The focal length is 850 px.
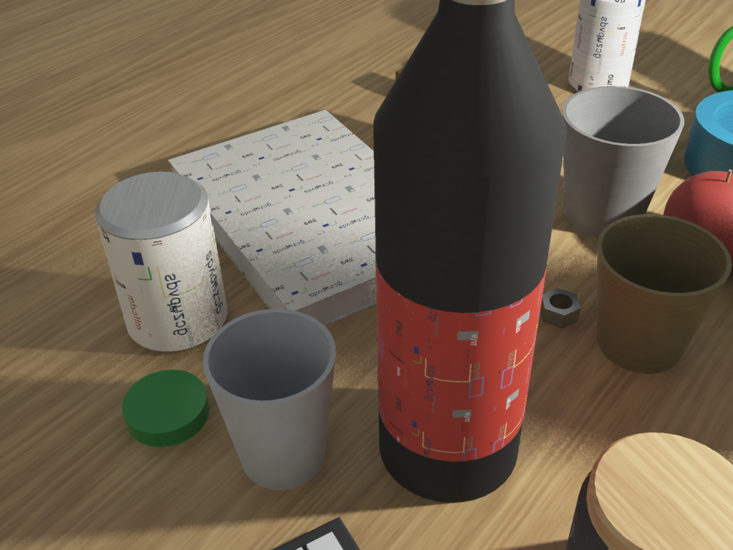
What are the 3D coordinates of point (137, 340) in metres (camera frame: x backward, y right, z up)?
(-0.606, -0.163, -0.047)

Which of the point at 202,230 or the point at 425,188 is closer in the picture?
the point at 425,188

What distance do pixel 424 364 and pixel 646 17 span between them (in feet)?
2.441

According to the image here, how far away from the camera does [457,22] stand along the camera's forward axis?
0.345m

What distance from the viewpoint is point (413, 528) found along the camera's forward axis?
1.624 feet

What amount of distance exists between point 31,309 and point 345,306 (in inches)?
9.44

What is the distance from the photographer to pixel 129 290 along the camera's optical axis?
571 millimetres

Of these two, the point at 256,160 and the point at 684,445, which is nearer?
the point at 684,445

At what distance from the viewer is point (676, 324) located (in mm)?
542

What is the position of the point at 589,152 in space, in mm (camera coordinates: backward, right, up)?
(-644, 169, 93)

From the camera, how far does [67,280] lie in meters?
0.671

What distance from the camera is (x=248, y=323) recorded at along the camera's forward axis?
503 mm

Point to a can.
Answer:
[163, 260]

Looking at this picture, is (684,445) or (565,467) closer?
(684,445)

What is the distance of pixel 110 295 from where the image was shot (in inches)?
25.85

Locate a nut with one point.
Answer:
(562, 302)

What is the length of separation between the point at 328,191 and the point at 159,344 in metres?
0.198

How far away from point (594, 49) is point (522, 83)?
0.527 metres

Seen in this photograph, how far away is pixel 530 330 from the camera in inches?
17.32
